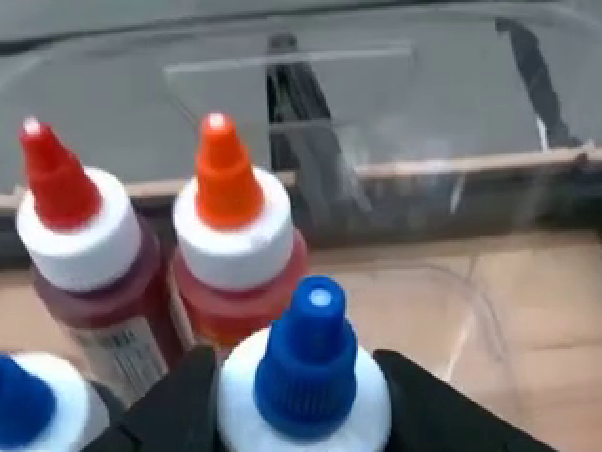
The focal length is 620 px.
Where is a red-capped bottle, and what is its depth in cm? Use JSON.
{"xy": [90, 241], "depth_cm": 14.3}
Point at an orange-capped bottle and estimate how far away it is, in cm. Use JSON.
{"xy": [239, 269], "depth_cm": 14.2}
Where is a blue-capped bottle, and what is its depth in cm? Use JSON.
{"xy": [301, 401], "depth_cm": 8.3}
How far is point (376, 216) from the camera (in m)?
0.25
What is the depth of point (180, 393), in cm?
8.5
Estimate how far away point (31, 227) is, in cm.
14.5
